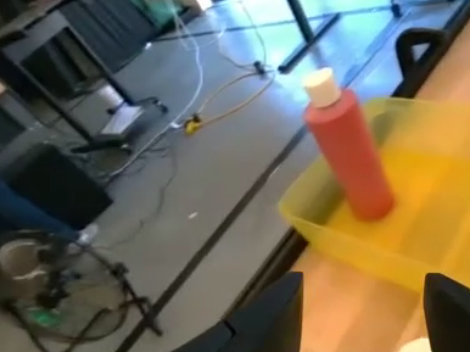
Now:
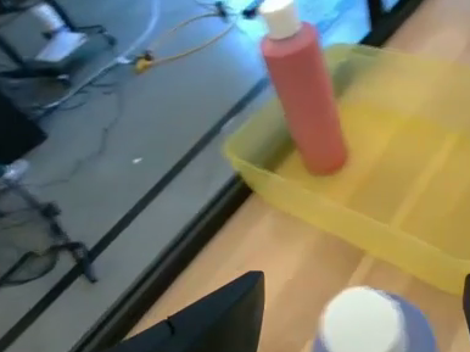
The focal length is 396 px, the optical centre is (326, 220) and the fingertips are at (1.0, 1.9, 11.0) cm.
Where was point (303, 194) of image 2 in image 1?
[355, 244]
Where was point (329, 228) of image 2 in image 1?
[382, 274]
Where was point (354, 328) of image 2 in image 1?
out of view
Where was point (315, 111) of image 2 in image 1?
[360, 166]
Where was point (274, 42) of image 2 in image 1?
[318, 110]
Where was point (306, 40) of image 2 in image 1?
[347, 105]
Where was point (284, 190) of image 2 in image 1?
[337, 242]
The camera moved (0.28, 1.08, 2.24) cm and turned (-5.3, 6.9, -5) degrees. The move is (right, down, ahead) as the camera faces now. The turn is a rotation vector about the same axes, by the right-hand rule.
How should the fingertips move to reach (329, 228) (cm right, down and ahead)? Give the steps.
Same point in image 1: (382, 274)
Lens distortion: small
Without the rotation = (382, 274) rotated by (5.3, -6.9, 5) degrees = (330, 239)
Shift in y = 239 - 228 = 11 px
Pixels from centre = 239 - 220 = 19 px
Depth = (focal length * move down - pixels from centre * move ahead) / shift = (396 * 1.08 - 19 * 2.24) / 11 = (427.68 - 42.56) / 11 = 385.12 / 11 = 35.0 cm
Right of the camera = (x - centre x) * depth / focal length = (329 - 326) * 35.0 / 396 = 0.3 cm
Down from the camera = (y - centre y) * depth / focal length = (228 - 220) * 35.0 / 396 = 0.7 cm
Offset = (right, down, depth) - fingertips = (0.3, 0.7, 35.0) - (1.0, 1.9, 11.0) = (-0.7, -1.2, 24.0) cm
Would the fingertips close on that exact spot? no
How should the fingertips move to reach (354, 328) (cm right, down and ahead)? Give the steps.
Same point in image 1: out of view, so can't triangulate
Estimated depth: about 13.0 cm
Right of the camera = (x - centre x) * depth / focal length = (354 - 326) * 13.0 / 396 = 0.9 cm
Down from the camera = (y - centre y) * depth / focal length = (328 - 220) * 13.0 / 396 = 3.5 cm
Offset = (right, down, depth) - fingertips = (0.9, 3.5, 13.0) - (1.0, 1.9, 11.0) = (-0.1, 1.6, 2.0) cm
Would the fingertips close on that exact spot? no
